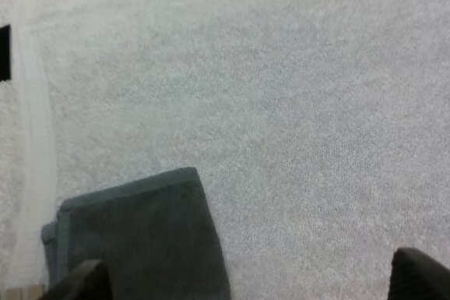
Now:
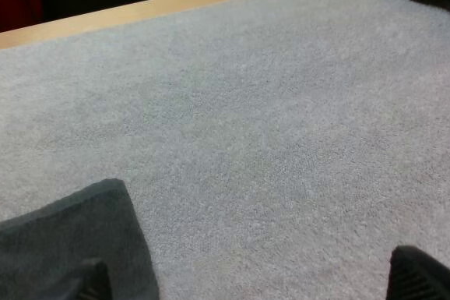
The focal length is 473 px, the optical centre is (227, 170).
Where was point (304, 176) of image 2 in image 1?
[371, 174]
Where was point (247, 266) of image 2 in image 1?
[308, 267]
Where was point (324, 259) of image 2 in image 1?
[379, 271]
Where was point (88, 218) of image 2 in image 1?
[165, 206]
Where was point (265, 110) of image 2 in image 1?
[340, 82]
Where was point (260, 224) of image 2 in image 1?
[323, 223]
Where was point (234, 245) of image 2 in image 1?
[297, 243]
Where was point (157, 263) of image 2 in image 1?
[226, 252]
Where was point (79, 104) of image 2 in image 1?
[142, 46]
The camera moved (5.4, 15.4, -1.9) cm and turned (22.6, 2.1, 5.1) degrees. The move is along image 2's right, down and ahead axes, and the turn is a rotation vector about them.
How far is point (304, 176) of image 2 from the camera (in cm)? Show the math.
Same point in image 1: (371, 174)
Lens distortion: small
With the camera's turn undone = (371, 174) rotated by (-22.6, -2.1, -5.1) degrees = (371, 357)
Parallax in y = 357 − 176 = 181 px
Pixels from centre = 357 − 170 = 187 px
Depth = (focal length × move down − pixels from centre × move ahead) ÷ parallax = (473 × 15.4 − 187 × (-1.9)) ÷ 181 = (7284.2 − (-355.3)) ÷ 181 = 7639.5 ÷ 181 = 42.2 cm
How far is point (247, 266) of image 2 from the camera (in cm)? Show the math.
Same point in image 1: (308, 267)
Lens distortion: small
With the camera's turn undone = (308, 267) rotated by (-22.6, -2.1, -5.1) degrees = (322, 481)
Parallax in y = 481 − 266 = 215 px
Pixels from centre = 481 − 170 = 311 px
Depth = (focal length × move down − pixels from centre × move ahead) ÷ parallax = (473 × 15.4 − 311 × (-1.9)) ÷ 215 = (7284.2 − (-590.9)) ÷ 215 = 7875.1 ÷ 215 = 36.6 cm
